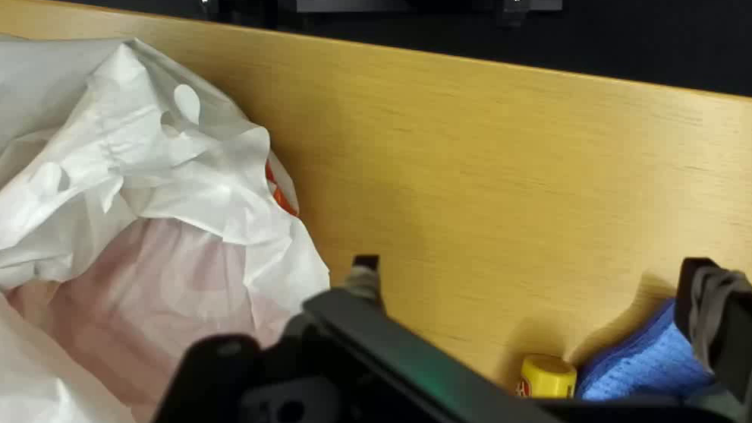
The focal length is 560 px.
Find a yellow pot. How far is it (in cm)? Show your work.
Pixel: (547, 379)
Edges: (520, 373), (576, 380)
Span in pixels = √((576 − 520)² + (380 − 373)²) = 56 px
Physical span ≈ 3.8 cm
Depth = focal length × physical span ÷ span in pixels = 560 × 3.8 ÷ 56 = 38.0 cm
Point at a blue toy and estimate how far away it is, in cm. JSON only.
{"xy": [643, 362], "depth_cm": 38.9}
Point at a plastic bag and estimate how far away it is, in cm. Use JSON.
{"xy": [189, 257], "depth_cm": 41.5}
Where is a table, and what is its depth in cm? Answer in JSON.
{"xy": [468, 164], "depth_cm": 39.5}
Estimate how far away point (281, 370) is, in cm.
10.7
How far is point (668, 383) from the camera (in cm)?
39.1
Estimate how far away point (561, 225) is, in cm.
39.6
